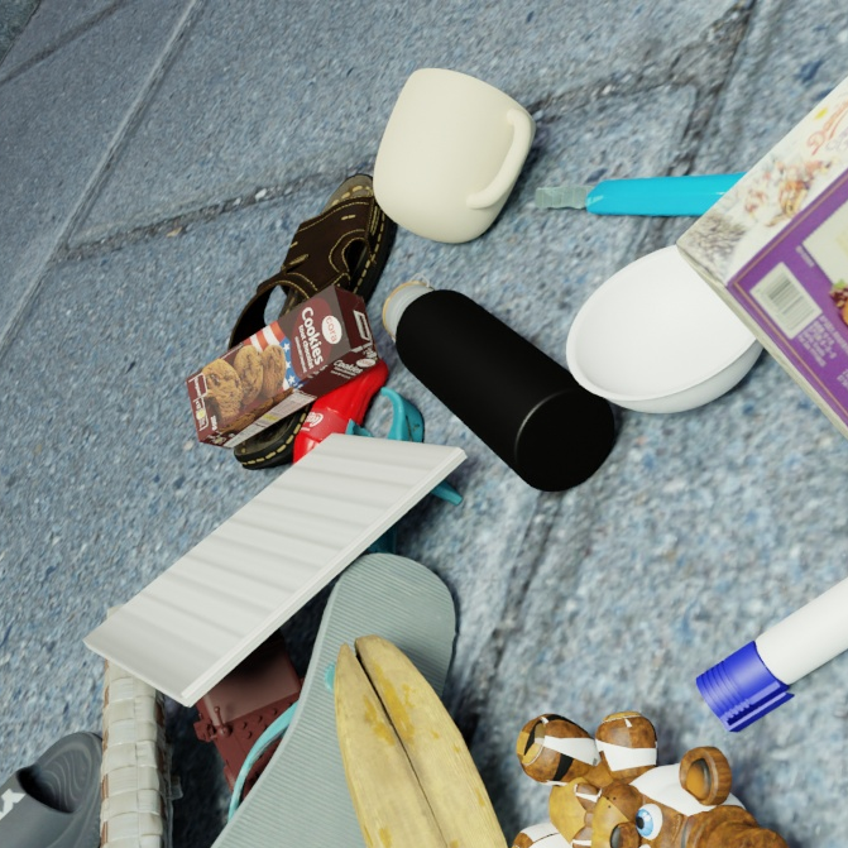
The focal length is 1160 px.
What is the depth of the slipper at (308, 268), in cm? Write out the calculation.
Edge pixels: (371, 178), (235, 458)
Real span across the view ≈ 23.7 cm
Span in the image = √((371 − 235)² + (458 − 178)²) = 311 px
Depth = focal length × real span / span in the image = 1160 × 23.7 / 311 = 88.4 cm
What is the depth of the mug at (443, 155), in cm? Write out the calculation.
Edge pixels: (482, 81), (416, 234)
Real span across the view ≈ 11.6 cm
Span in the image = √((482 − 416)² + (234 − 81)²) = 167 px
Depth = focal length × real span / span in the image = 1160 × 11.6 / 167 = 80.6 cm
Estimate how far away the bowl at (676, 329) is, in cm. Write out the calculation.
Edge pixels: (601, 284), (708, 403)
Real span across the view ≈ 8.3 cm
Span in the image = √((708 − 601)² + (403 − 284)²) = 160 px
Depth = focal length × real span / span in the image = 1160 × 8.3 / 160 = 60.2 cm
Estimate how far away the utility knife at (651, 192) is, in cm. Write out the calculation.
Edge pixels: (534, 200), (727, 191)
Real span across the view ≈ 11.8 cm
Span in the image = √((727 − 534)² + (200 − 191)²) = 193 px
Depth = focal length × real span / span in the image = 1160 × 11.8 / 193 = 70.9 cm
